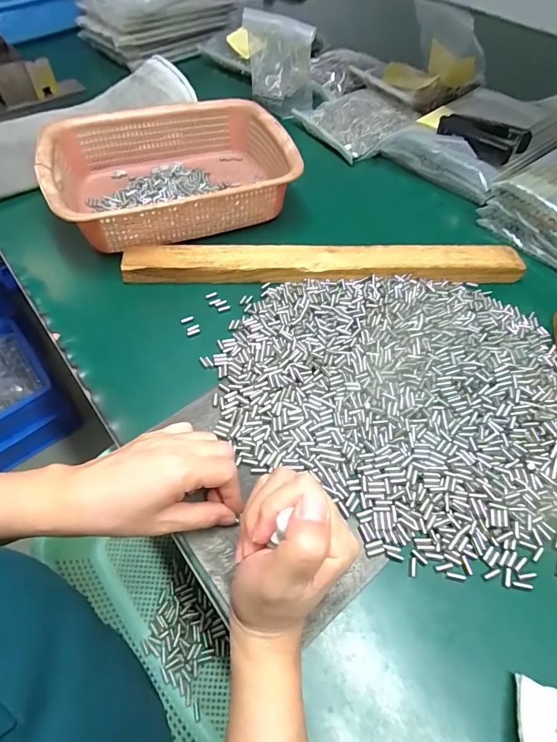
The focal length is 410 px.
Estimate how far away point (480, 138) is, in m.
0.541
